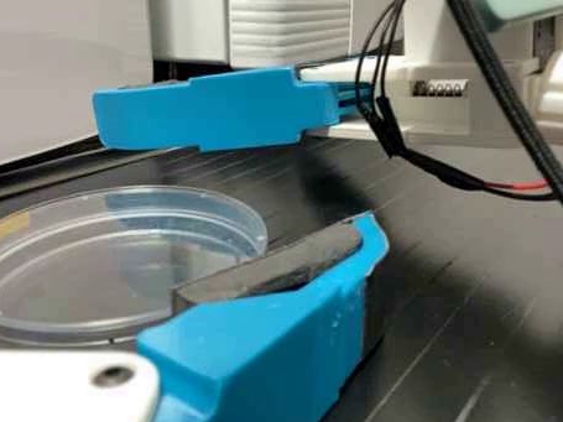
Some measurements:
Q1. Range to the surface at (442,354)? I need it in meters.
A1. 0.162

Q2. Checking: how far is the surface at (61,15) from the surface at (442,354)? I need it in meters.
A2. 0.283

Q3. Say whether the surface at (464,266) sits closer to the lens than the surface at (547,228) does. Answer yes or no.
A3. yes

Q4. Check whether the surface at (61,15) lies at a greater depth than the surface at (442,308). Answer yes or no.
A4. yes

